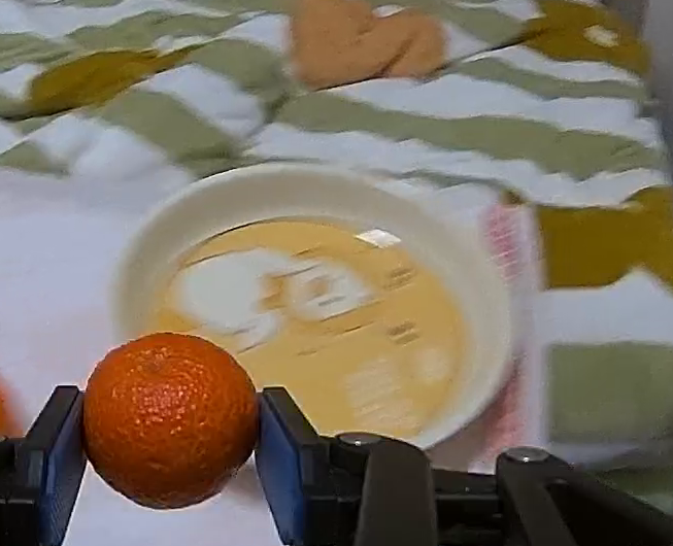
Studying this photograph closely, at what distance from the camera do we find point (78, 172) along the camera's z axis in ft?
2.314

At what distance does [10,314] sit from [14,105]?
531 millimetres

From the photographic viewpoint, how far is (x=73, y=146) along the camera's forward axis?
28.22 inches

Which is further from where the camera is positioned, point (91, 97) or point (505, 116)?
point (505, 116)

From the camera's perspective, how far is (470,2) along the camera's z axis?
1.102m

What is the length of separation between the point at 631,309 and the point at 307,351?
300 millimetres

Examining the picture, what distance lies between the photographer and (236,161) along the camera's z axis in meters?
0.818

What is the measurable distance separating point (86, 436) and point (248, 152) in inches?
28.37

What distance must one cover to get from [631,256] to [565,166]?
0.874 feet

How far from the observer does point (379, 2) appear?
1.097 metres

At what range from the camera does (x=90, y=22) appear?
0.977 m

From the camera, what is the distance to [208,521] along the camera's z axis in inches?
12.33

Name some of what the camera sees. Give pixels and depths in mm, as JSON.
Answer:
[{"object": "bowl", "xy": [495, 299], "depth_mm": 387}]

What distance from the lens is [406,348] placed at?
38.9 cm

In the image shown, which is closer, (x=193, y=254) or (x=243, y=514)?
(x=243, y=514)

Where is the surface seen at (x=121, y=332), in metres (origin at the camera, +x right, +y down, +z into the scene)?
(-0.099, 0.028, 0.347)

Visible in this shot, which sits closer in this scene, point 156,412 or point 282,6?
point 156,412

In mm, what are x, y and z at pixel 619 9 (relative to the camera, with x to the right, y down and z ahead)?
(566, -484, 1354)
